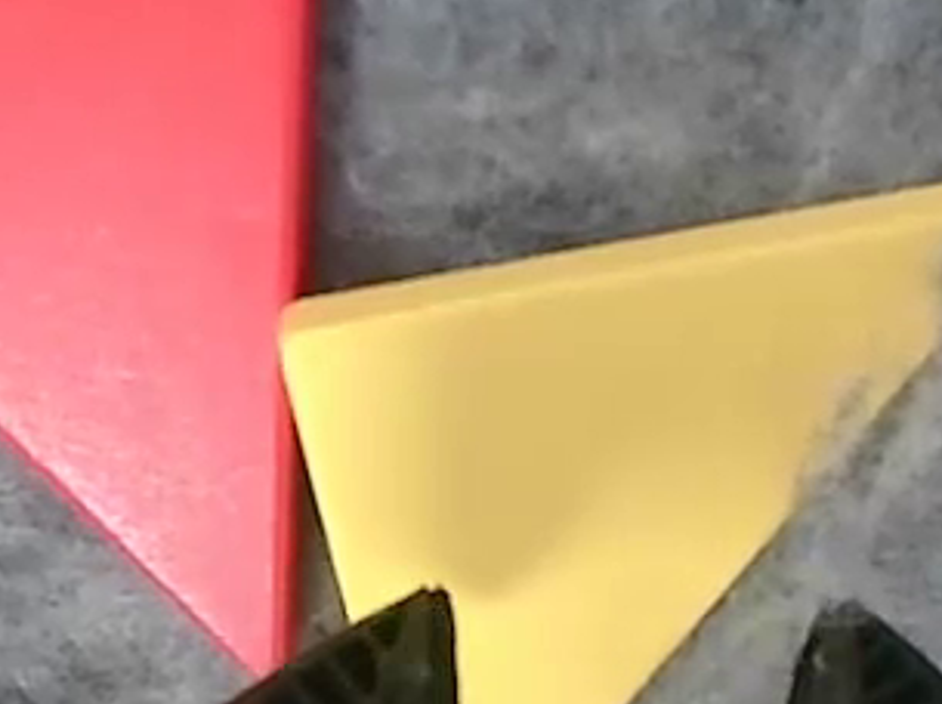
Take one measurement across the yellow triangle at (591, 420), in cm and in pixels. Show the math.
Physical size ≈ 4.2 cm
Edges: (426, 278), (751, 558)
Apparent size = sqrt((751 - 426)^2 + (558 - 278)^2) = 429 px
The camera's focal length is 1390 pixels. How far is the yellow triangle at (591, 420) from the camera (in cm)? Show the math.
Distance from the camera = focal length * physical size / apparent size = 1390 * 4.2 / 429 = 13.6 cm
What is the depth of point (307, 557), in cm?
14.4
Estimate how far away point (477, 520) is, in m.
0.136
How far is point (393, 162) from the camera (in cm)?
13.2
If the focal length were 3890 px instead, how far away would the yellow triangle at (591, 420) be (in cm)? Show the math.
Distance from the camera = focal length * physical size / apparent size = 3890 * 4.2 / 429 = 38.1 cm
